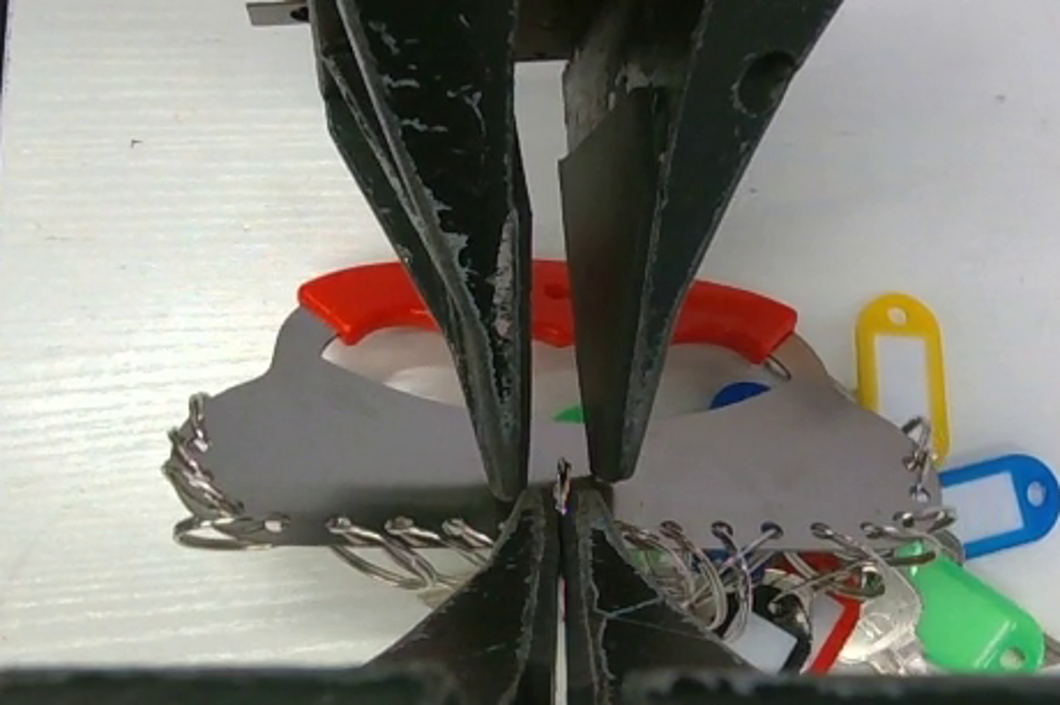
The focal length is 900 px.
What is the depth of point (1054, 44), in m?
0.260
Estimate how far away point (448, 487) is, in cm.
16.1
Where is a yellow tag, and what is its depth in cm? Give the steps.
Location: (902, 353)
Opposite edges: (858, 382), (943, 373)
Span in pixels = sqrt((943 - 858)^2 + (382 - 373)^2) = 85 px
True span: about 2.3 cm
Distance = focal length * true span / span in pixels = 900 * 2.3 / 85 = 24.4 cm
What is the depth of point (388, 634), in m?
0.202
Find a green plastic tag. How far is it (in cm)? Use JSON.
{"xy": [978, 630], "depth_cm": 20.8}
